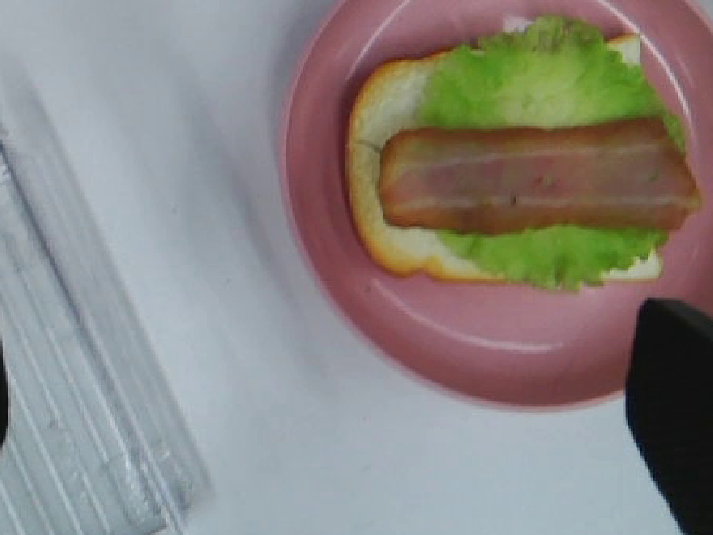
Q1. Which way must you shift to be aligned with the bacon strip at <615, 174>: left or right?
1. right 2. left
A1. 1

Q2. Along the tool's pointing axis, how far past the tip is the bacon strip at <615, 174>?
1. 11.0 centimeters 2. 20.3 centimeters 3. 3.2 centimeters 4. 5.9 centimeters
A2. 2

